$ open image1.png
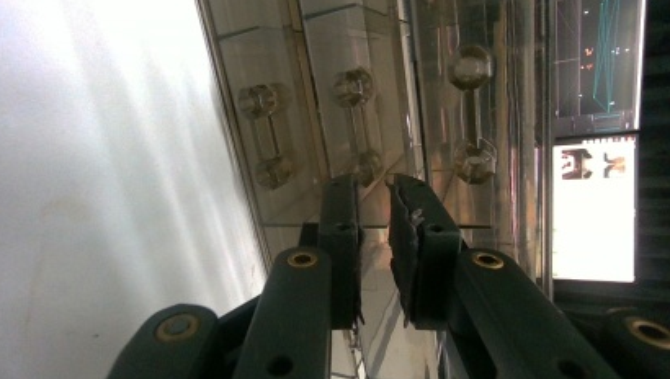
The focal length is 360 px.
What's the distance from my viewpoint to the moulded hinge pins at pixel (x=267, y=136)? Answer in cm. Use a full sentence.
In this image, the depth of the moulded hinge pins at pixel (x=267, y=136) is roughly 12.4 centimeters.

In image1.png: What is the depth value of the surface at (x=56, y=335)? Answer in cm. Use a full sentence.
The surface at (x=56, y=335) sits 8.0 centimeters from the camera.

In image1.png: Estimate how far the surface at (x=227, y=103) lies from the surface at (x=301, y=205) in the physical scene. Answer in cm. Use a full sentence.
The direct distance between the surface at (x=301, y=205) and the surface at (x=227, y=103) works out to 4.5 centimeters.

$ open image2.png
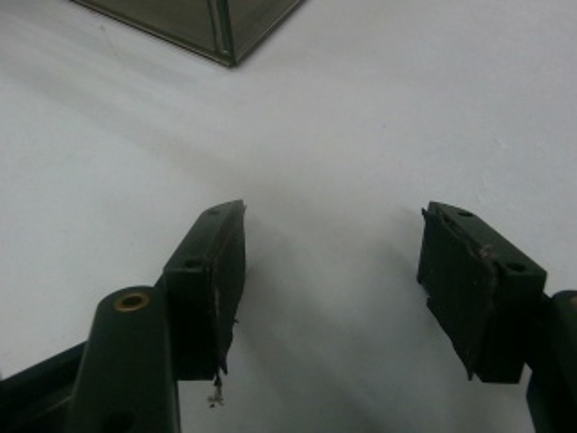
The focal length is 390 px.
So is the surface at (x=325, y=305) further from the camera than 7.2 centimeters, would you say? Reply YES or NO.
YES

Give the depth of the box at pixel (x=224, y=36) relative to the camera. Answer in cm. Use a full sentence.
The distance from the camera to the box at pixel (x=224, y=36) is 13.6 centimeters.

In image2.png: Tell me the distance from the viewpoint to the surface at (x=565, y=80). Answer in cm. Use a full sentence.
In camera coordinates, the surface at (x=565, y=80) has a depth of 14.7 centimeters.

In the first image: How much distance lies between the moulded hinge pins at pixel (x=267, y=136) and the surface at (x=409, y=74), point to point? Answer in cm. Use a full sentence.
A string stretched from the moulded hinge pins at pixel (x=267, y=136) to the surface at (x=409, y=74) would measure 5.2 centimeters.

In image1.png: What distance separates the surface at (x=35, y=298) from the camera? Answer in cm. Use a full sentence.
The picture puts the surface at (x=35, y=298) at a depth of 7.7 centimeters.

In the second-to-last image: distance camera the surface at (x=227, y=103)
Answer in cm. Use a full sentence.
The surface at (x=227, y=103) has a depth from the camera of 12.7 centimeters.

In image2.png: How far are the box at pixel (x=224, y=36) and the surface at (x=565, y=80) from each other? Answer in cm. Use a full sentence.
The distance of the box at pixel (x=224, y=36) from the surface at (x=565, y=80) is about 12.9 centimeters.

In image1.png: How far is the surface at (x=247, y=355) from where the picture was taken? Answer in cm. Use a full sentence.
The depth at the surface at (x=247, y=355) is 5.0 centimeters.

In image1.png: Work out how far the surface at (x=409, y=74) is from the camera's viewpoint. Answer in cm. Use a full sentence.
The camera sees the surface at (x=409, y=74) at a depth of 10.3 centimeters.

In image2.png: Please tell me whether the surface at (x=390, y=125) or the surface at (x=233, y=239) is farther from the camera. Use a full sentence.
Between the surface at (x=390, y=125) and the surface at (x=233, y=239), the one lying at greater depth is the surface at (x=390, y=125).

